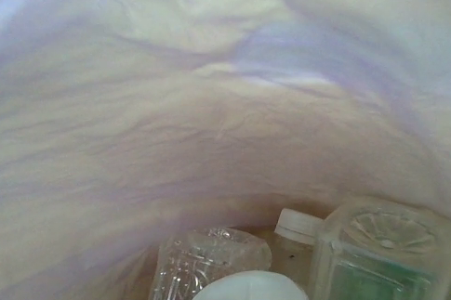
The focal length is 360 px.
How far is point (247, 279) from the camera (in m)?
0.141
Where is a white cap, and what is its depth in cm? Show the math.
Pixel: (298, 227)
Edges: (293, 239), (302, 213)
Span in pixels = sqrt((302 - 293)**2 + (239 - 213)**2) = 28 px
True span ~ 1.8 cm
Depth = focal length * true span / span in pixels = 360 * 1.8 / 28 = 23.1 cm
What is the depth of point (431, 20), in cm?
8.0
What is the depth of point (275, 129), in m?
0.137
